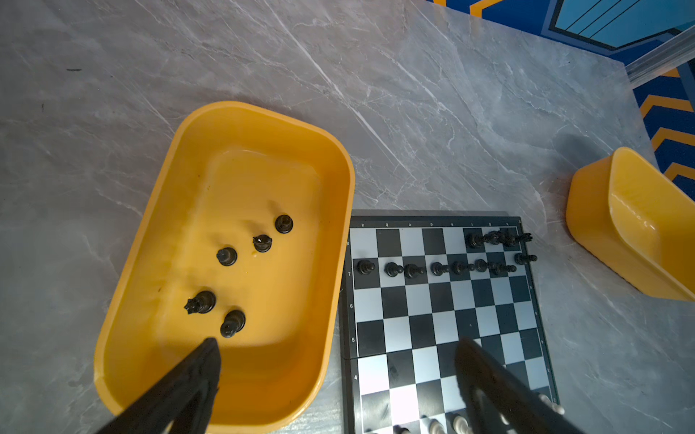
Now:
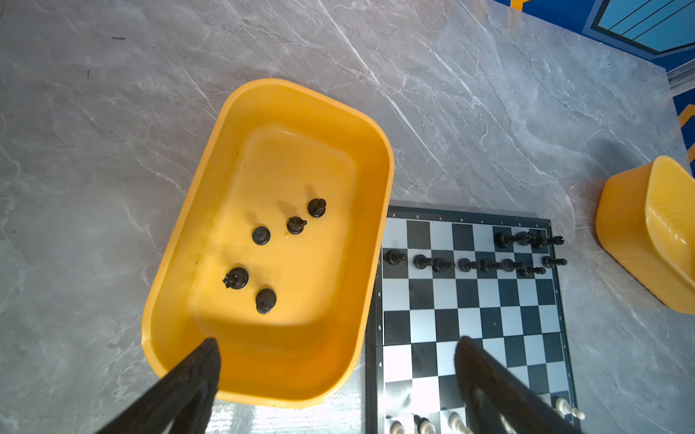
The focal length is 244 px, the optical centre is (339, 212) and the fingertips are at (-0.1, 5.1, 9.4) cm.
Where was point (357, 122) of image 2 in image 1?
[316, 137]
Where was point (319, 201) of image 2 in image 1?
[285, 218]
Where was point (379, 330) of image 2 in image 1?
[353, 342]
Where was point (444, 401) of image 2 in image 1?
[423, 408]
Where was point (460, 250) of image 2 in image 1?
[431, 254]
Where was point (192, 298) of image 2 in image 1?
[157, 327]
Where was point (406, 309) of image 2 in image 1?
[379, 319]
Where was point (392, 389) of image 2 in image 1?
[369, 402]
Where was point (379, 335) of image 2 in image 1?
[353, 347]
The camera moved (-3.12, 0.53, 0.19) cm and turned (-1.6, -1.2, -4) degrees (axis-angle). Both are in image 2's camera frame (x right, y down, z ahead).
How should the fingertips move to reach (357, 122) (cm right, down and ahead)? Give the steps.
In image 1: (316, 137)
Lens distortion: small
With the camera's turn undone = (316, 137) rotated by (1.6, 1.2, 4) degrees = (327, 128)
Disparity in x = 327 − 357 = -30 px
Pixels from centre = 327 − 339 = -12 px
Depth = (focal length × move right − pixels from centre × move ahead) ÷ disparity = (244 × (-3.12) − (-12) × 0.19) ÷ (-30) = (-761.28 − (-2.28)) ÷ (-30) = -759 ÷ (-30) = 25.3 cm
Right of the camera ≈ 1.9 cm
Down from the camera ≈ -8.7 cm
Offset = (right, down, depth) − fingertips = (1.9, -8.7, 25.3) − (-0.1, 5.1, 9.4) = (2.0, -13.8, 15.9) cm
Between the fingers? no
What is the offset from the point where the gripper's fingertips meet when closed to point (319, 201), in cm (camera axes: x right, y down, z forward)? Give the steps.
In image 1: (285, 218)
Lens distortion: small
With the camera's turn undone = (285, 218) rotated by (1.6, 1.2, 4) degrees = (290, 208)
Disparity in x = 290 − 319 = -29 px
Pixels from centre = 290 − 339 = -49 px
Depth = (focal length × move right − pixels from centre × move ahead) ÷ disparity = (244 × (-3.12) − (-49) × 0.19) ÷ (-29) = (-761.28 − (-9.31)) ÷ (-29) = -751.97 ÷ (-29) = 25.9 cm
Right of the camera = (x − centre x) × depth ÷ focal length = (319 − 339) × 25.9 ÷ 244 = -2.1 cm
Down from the camera = (y − centre y) × depth ÷ focal length = (201 − 212) × 25.9 ÷ 244 = -1.2 cm
Offset = (right, down, depth) − fingertips = (-2.1, -1.2, 25.9) − (-0.1, 5.1, 9.4) = (-2.0, -6.3, 16.5) cm
Between the fingers? no
